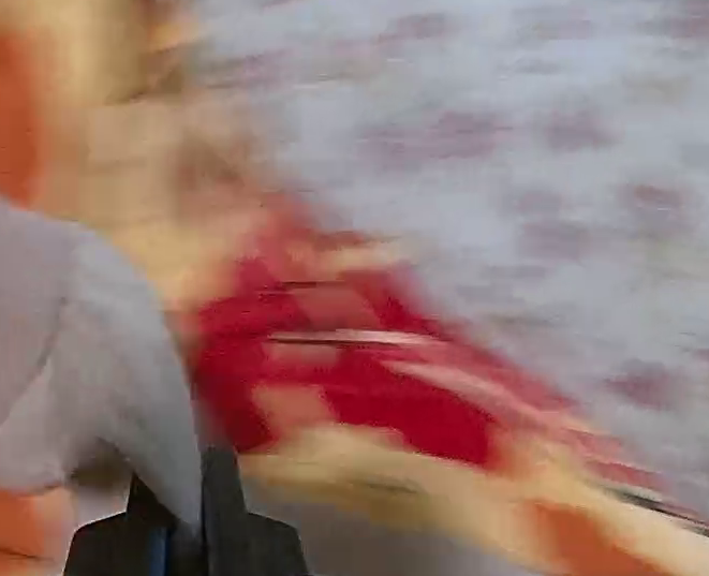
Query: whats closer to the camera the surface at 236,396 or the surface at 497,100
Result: the surface at 236,396
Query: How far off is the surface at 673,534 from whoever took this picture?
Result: 29.1cm
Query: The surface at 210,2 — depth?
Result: 36.0cm
